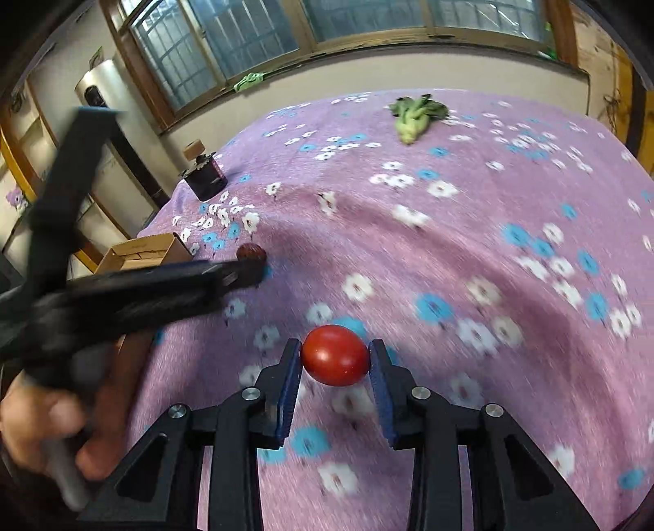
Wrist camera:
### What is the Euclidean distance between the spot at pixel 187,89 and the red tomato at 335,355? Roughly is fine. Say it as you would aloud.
Two hundred twenty-one centimetres.

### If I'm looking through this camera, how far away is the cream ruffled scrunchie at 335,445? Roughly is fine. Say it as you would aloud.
Not in the image.

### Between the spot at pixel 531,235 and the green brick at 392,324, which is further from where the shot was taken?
No green brick in this image.

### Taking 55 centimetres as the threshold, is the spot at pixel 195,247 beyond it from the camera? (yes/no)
No.

